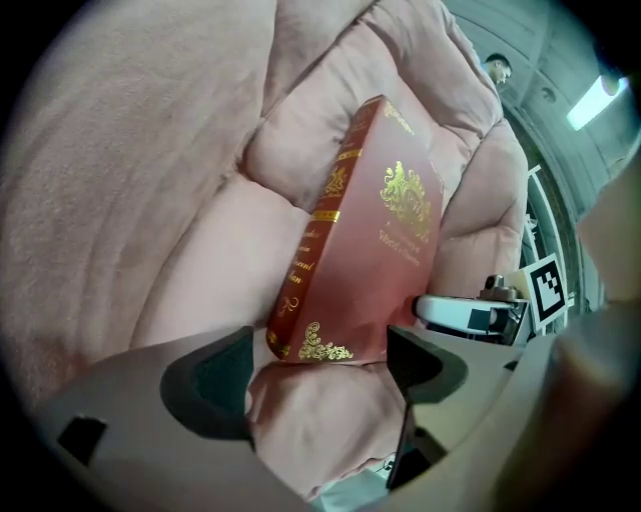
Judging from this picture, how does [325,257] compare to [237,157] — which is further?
[237,157]

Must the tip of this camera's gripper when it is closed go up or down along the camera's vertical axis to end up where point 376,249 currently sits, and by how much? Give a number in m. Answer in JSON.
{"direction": "up", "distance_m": 0.056}

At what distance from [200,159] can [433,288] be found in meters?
0.345

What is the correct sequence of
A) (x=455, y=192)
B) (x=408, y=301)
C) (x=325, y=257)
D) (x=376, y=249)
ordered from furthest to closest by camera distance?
(x=455, y=192)
(x=408, y=301)
(x=376, y=249)
(x=325, y=257)

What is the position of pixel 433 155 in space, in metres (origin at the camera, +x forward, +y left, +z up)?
(0.203, -0.193, 0.171)

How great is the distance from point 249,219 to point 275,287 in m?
0.064

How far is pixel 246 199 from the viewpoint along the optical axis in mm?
128

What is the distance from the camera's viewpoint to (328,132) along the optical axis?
14.9cm

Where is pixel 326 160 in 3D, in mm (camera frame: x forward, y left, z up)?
(162, -4, 109)

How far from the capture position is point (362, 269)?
0.379 feet

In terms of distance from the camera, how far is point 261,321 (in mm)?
111

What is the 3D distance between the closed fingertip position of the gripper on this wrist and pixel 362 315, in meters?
0.027

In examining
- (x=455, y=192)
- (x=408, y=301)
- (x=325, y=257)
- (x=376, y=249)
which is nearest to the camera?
(x=325, y=257)

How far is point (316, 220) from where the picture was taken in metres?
0.112

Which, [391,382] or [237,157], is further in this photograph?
[391,382]

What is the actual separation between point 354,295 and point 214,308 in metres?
0.100

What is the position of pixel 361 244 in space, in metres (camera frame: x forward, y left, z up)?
(0.113, -0.029, 0.007)

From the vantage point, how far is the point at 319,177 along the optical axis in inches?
6.64

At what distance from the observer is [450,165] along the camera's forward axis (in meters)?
0.212

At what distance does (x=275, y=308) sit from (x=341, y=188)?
0.104 meters

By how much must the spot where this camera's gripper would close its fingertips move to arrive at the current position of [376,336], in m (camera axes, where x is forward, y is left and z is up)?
(0.023, -0.044, -0.029)

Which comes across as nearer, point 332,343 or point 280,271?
point 332,343

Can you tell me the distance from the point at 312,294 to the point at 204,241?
0.275 feet

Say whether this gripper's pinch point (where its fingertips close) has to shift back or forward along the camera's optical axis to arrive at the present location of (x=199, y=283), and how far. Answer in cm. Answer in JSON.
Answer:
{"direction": "back", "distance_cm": 2.8}

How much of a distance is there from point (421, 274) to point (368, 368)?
142 millimetres

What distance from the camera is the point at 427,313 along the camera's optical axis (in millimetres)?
123

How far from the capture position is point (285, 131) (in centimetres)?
13.2
